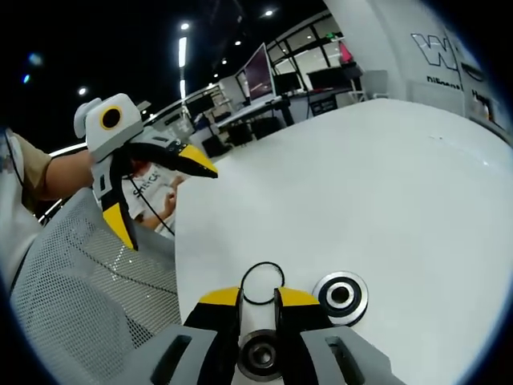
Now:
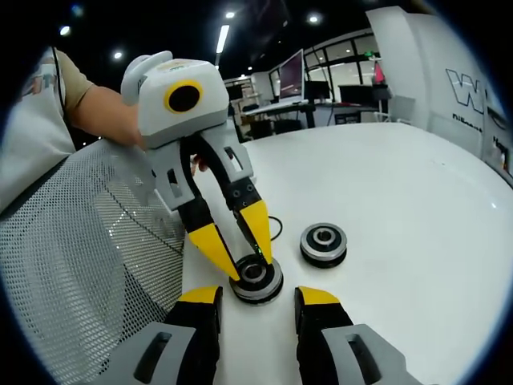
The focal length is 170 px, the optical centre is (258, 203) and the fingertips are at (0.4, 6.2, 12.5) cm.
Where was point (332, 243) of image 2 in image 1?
[350, 303]
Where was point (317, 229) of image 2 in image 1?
[332, 285]
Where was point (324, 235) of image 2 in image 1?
[340, 294]
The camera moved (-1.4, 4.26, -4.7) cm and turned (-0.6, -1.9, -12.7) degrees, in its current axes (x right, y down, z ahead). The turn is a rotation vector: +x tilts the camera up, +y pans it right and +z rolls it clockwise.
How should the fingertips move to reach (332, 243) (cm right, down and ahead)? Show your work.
Match in image 1: (350, 303)
Lens distortion: too large to triangulate
Estimated depth ≈ 13.1 cm
Right of the camera ≈ 6.2 cm
Down from the camera ≈ 3.4 cm
Offset = (right, down, depth) − fingertips = (6.2, 3.4, 13.1) − (0.4, 6.2, 12.5) = (5.8, -2.8, 0.6) cm
Would the fingertips close on that exact spot? no
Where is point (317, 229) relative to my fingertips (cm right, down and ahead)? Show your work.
Match in image 1: (332, 285)
Lens distortion: too large to triangulate
Estimated depth ≈ 14.7 cm
Right of the camera ≈ 5.4 cm
Down from the camera ≈ 2.4 cm
Offset = (right, down, depth) − fingertips = (5.4, 2.4, 14.7) − (0.4, 6.2, 12.5) = (5.0, -3.8, 2.2) cm
Would the fingertips close on that exact spot? no
